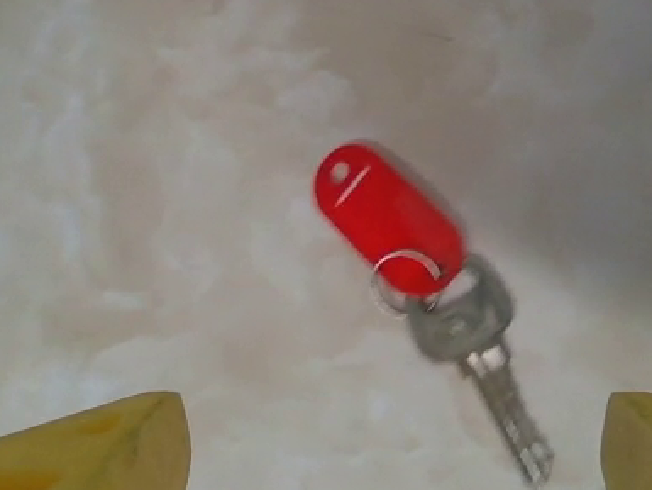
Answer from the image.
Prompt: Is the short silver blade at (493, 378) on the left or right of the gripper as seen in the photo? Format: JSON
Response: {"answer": "right"}

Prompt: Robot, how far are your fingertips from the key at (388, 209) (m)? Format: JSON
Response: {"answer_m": 0.081}

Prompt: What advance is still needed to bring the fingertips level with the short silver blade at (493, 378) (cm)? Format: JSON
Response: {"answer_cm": 5.2}

